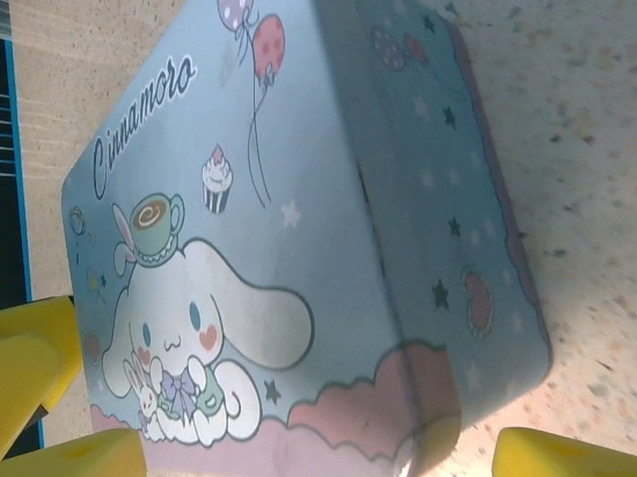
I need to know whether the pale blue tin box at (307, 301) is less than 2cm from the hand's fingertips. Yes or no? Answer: No
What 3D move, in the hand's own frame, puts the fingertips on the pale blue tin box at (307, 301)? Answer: 0.2cm left, 2.7cm up, 1.5cm forward
